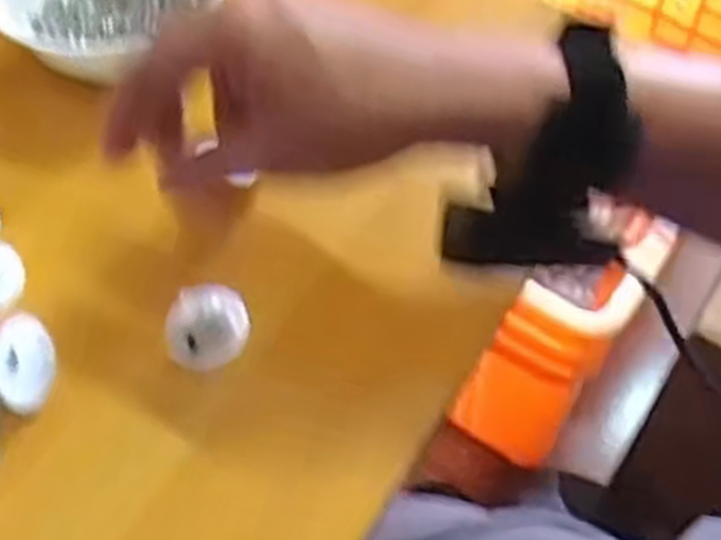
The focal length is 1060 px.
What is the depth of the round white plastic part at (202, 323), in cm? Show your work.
Edge pixels: (208, 283), (208, 371)
True size ~ 3.6 cm
Size in the image = 371 - 283 = 88 px
Distance from the camera = focal length * true size / size in the image = 1060 * 3.6 / 88 = 43.4 cm
